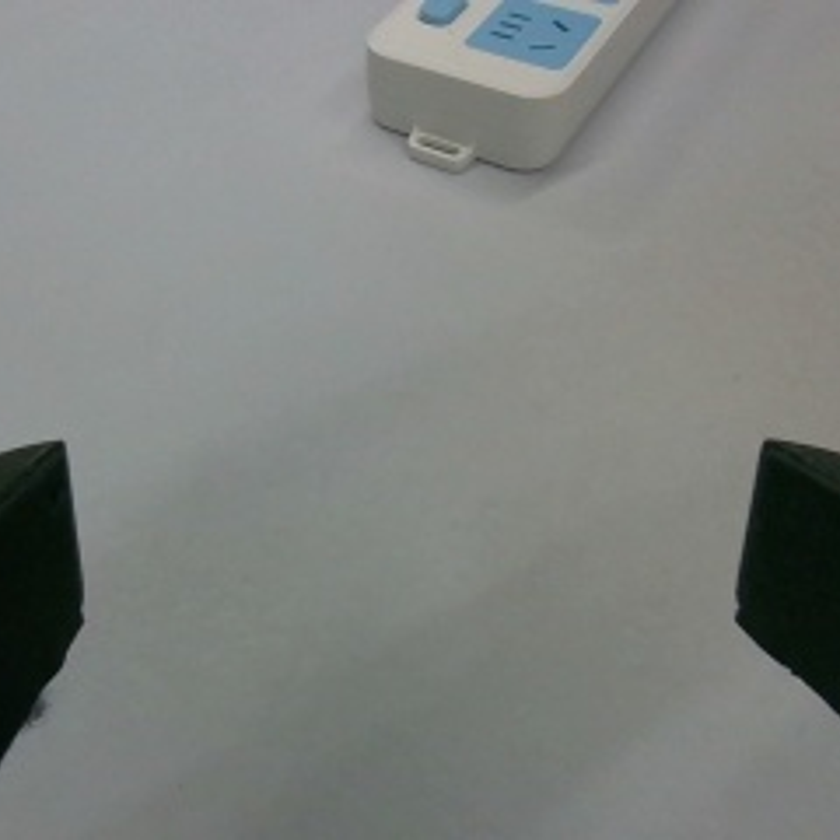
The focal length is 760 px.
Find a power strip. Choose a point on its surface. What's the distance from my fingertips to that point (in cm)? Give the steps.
Where the fingertips would meet: at (414, 470), depth ≈ 11.4 cm
Power strip: at (491, 71), depth ≈ 23.5 cm
Forward = object depth - fingertip depth = 23.5 - 11.4 = 12.1 cm
Right of the fingertips ≈ 3.4 cm
Down from the fingertips ≈ -11.6 cm
Total distance = √(forward² + right² + down²) = √(12.1² + 3.4² + (-11.6)²) = 17.1 cm
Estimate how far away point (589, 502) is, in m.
0.18
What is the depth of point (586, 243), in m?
0.23
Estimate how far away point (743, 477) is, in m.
0.18
